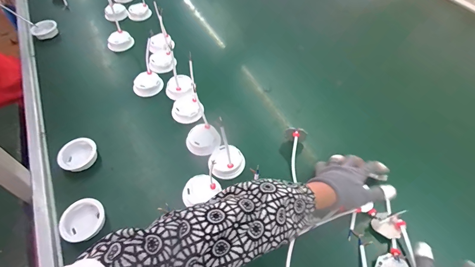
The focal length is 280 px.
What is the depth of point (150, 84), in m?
0.671
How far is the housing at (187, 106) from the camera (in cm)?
64.0
